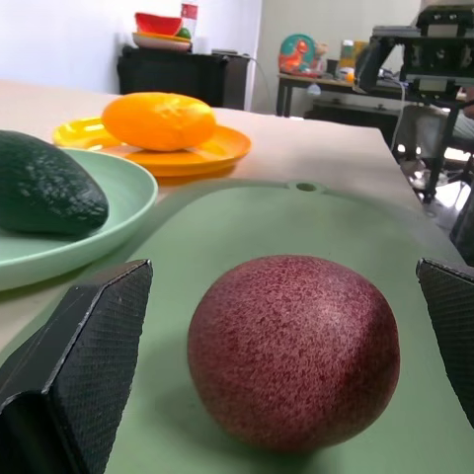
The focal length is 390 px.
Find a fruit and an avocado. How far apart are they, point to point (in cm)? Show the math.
Fruit: pixel (294, 341), depth ≈ 9.9 cm
Avocado: pixel (14, 180), depth ≈ 20.1 cm
Offset in the image plane ≈ 14.7 cm
Depth offset = 20.1 - 9.9 = 10.2 cm
Straight-line distance = √(offset in the image plane² + depth offset²) = √(14.7² + 10.2²) = 17.9 cm
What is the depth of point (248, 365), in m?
0.101
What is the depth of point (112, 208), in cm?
25.6
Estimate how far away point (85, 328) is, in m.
0.065
